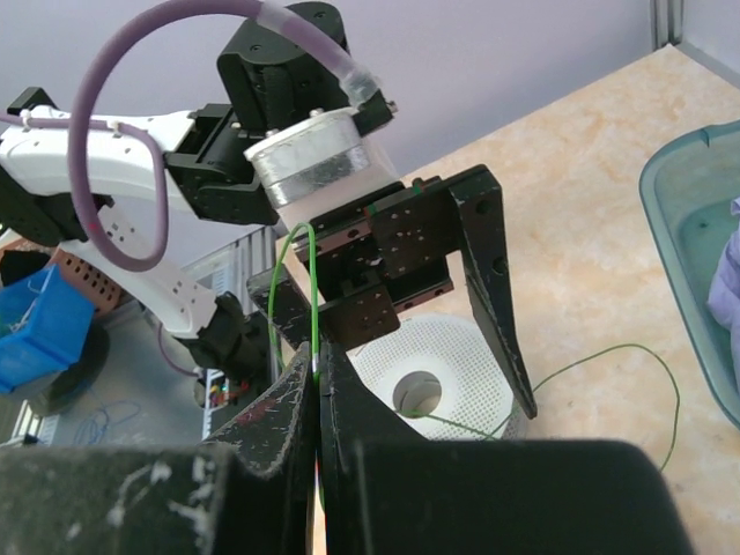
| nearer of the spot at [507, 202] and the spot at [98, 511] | the spot at [98, 511] |
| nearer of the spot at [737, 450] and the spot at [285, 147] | the spot at [285, 147] |
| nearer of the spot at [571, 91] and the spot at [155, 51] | the spot at [155, 51] |
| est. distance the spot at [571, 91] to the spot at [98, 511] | 97.4cm |
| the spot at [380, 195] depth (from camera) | 23.7cm |
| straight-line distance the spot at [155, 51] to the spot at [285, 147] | 63.3cm |
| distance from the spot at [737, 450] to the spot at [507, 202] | 40.1cm |
